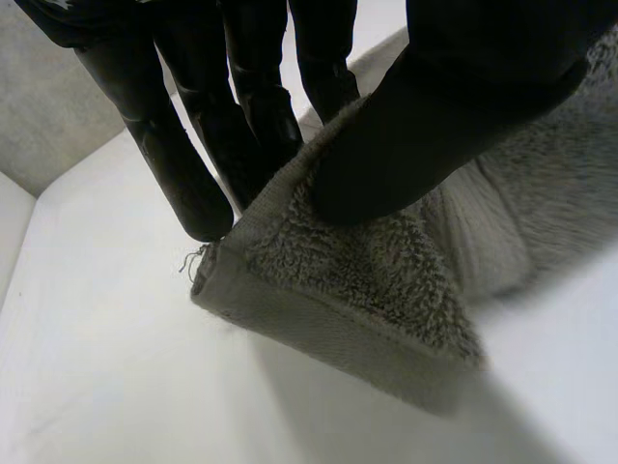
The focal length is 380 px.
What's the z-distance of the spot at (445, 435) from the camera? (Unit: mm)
148

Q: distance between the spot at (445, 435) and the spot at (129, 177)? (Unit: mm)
483

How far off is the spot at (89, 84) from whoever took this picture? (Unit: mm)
624

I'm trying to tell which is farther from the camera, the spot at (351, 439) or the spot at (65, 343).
spot at (65, 343)

